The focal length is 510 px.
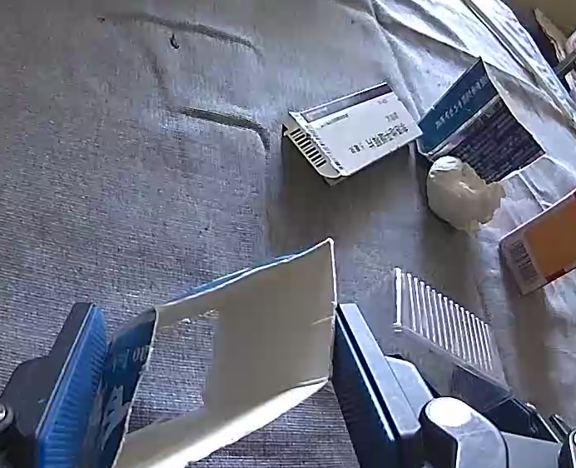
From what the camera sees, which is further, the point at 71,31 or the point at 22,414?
the point at 71,31

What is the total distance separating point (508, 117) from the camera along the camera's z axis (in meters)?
0.31

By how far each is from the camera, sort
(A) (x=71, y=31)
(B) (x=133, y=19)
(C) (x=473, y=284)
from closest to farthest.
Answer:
(A) (x=71, y=31), (B) (x=133, y=19), (C) (x=473, y=284)

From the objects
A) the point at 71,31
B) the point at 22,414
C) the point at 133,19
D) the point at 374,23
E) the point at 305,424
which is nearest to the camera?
the point at 22,414

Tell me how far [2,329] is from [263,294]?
0.10 m

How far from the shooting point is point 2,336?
0.16 meters

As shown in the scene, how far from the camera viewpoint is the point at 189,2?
300 millimetres

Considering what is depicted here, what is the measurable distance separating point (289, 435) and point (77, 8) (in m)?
0.24

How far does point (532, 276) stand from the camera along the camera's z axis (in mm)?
343

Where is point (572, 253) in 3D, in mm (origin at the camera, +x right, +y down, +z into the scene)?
(198, 18, 315)

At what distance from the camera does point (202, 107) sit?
263 millimetres

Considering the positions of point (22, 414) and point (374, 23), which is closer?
point (22, 414)

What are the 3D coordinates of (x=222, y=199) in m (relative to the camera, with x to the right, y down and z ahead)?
(-0.031, -0.016, 0.243)

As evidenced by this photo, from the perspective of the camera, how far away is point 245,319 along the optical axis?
0.12 m

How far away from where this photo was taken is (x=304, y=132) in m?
0.27

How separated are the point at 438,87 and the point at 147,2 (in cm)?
26.4

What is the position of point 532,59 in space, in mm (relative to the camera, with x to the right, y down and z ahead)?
(367, -242, 659)

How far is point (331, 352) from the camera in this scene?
11.1 centimetres

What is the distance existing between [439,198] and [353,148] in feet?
0.24

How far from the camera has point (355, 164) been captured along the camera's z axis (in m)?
0.28

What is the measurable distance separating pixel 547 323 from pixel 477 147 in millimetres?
148

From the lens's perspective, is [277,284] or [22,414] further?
[277,284]

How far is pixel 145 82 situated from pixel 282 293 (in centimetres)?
17.3
